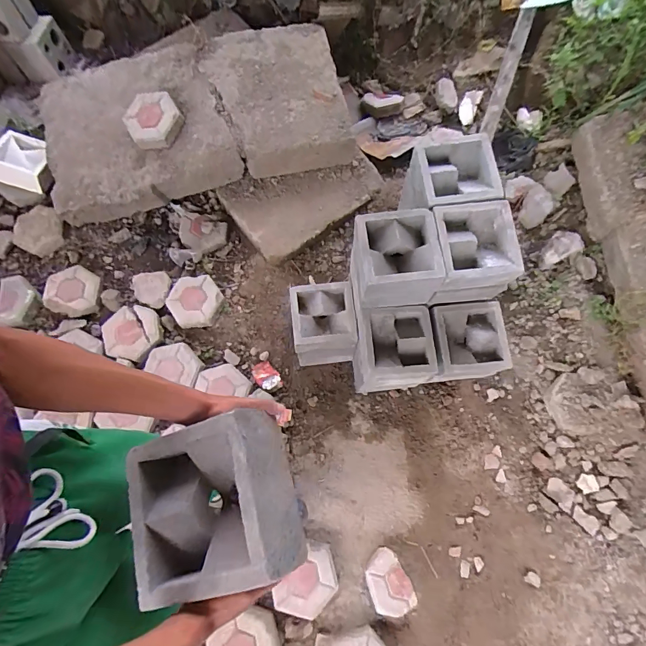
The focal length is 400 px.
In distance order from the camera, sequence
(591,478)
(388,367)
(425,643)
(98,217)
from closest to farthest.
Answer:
(388,367) → (425,643) → (591,478) → (98,217)

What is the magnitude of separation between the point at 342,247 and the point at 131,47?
134.2cm

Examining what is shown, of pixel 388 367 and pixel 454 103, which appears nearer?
pixel 388 367

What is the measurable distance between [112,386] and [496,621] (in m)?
1.387

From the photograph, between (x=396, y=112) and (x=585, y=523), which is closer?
(x=585, y=523)

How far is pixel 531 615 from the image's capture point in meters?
1.235

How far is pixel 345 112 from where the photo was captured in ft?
4.845

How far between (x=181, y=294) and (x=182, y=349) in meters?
0.204

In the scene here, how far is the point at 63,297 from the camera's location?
149.2 centimetres

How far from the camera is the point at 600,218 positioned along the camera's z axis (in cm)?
139.7

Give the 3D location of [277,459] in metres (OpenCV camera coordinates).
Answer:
(-0.062, 0.186, 0.545)

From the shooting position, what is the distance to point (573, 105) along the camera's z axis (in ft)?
4.912

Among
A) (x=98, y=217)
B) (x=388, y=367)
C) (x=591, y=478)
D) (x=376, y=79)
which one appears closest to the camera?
(x=388, y=367)

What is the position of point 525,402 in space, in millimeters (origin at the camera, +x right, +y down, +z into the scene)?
(729, 286, 1442)

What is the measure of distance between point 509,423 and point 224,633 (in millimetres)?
1128

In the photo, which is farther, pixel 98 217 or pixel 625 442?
pixel 98 217

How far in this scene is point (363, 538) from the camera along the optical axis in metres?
1.310

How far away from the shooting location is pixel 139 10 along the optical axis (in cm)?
168.9

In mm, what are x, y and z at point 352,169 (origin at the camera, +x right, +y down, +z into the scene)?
(115, -604, 1569)

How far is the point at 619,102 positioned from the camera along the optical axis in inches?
53.13

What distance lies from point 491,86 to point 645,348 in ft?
4.166

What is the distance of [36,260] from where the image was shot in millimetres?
1544

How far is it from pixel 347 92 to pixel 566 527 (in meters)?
1.889
